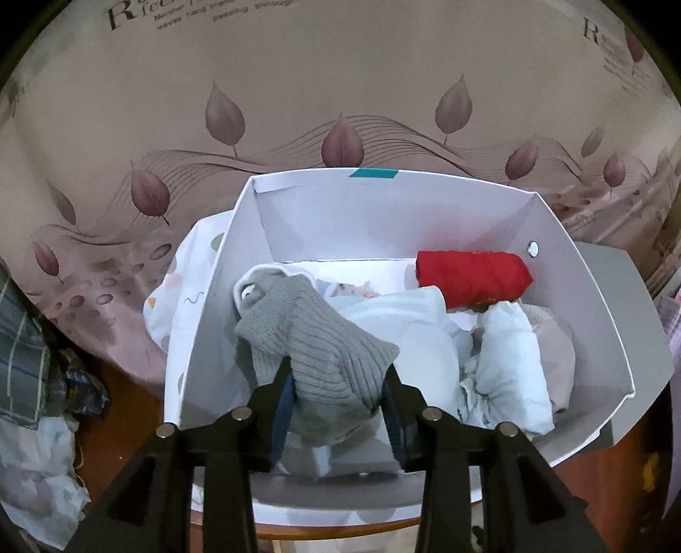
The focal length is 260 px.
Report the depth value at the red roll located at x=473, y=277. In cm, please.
21.9 centimetres
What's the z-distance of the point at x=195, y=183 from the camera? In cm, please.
31.8 centimetres
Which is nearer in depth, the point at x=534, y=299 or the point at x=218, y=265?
The point at x=218, y=265
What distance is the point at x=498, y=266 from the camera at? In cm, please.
21.7 centimetres
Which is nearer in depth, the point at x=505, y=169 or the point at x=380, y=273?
The point at x=380, y=273
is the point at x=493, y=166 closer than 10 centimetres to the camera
No
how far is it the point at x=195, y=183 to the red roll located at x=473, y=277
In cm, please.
37.6 centimetres
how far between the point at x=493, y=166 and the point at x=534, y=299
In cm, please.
23.4 centimetres
